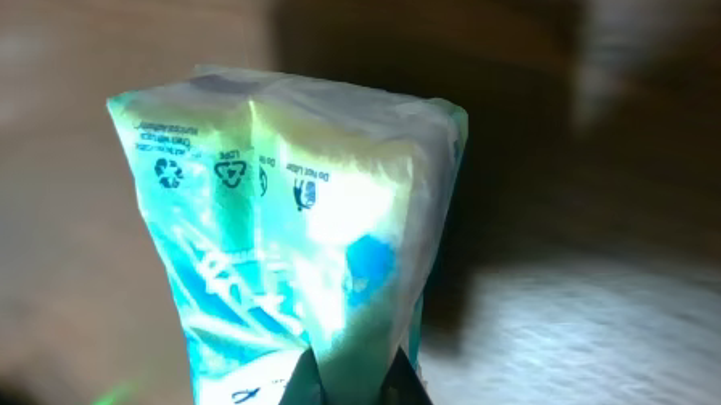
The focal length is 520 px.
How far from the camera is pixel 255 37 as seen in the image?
0.105 metres

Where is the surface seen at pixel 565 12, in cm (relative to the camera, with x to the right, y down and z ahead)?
(2.8, -2.6, 7.3)

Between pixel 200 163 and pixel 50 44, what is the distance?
0.110 metres

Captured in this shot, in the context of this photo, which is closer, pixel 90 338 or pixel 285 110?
pixel 285 110

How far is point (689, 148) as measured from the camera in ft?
0.236

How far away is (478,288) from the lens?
0.103 m

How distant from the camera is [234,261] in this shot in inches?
3.21

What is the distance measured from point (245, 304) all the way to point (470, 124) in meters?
0.048

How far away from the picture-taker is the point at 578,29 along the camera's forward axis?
73 millimetres

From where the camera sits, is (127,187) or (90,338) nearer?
(127,187)

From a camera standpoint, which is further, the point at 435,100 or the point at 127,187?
the point at 127,187

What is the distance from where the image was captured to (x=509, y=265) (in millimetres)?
96

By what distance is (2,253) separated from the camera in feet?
0.882

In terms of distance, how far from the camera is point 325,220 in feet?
0.211

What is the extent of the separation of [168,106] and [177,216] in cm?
1.7

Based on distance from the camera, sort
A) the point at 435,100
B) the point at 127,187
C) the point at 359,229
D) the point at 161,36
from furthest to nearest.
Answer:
the point at 127,187, the point at 161,36, the point at 435,100, the point at 359,229

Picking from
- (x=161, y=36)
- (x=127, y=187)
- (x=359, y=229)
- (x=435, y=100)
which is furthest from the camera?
(x=127, y=187)

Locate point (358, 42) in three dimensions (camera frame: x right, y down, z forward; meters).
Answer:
(-0.001, -0.029, 0.093)

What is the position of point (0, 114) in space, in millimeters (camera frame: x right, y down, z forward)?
(-137, -33, 191)

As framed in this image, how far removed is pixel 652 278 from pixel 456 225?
0.033m

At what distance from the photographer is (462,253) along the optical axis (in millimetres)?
101

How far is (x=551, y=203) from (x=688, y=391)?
0.039 metres

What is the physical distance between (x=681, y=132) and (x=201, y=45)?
9.3 centimetres
